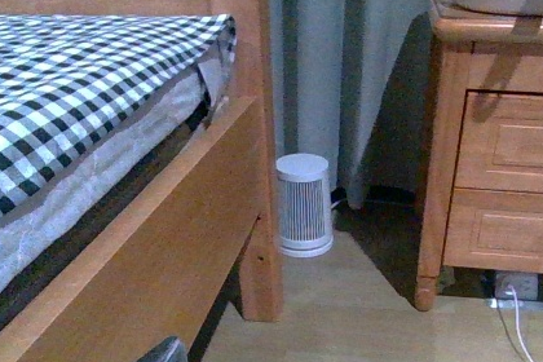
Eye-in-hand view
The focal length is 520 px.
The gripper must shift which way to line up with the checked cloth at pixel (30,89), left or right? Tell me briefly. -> Left, that's it.
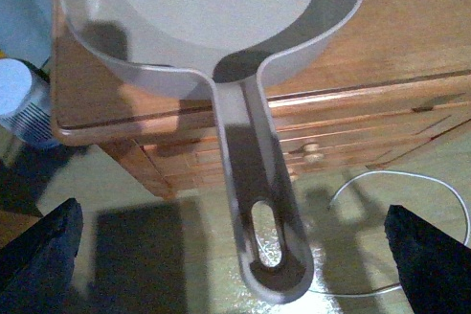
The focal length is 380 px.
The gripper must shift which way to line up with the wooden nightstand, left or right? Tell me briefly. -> Right, that's it.
